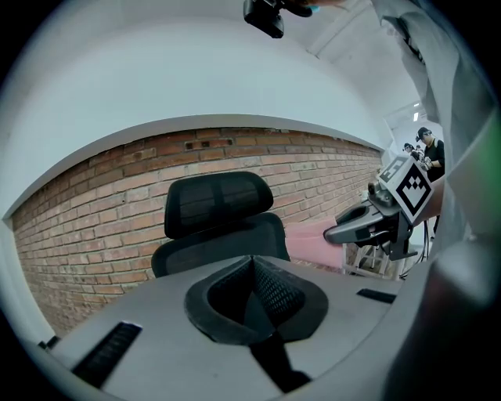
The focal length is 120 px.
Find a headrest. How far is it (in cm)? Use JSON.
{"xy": [202, 202], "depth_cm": 34.1}
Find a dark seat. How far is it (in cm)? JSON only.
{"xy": [216, 220], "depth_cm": 37.6}
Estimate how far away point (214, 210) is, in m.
0.364
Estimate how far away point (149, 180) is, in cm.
43.2
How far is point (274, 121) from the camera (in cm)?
55.0
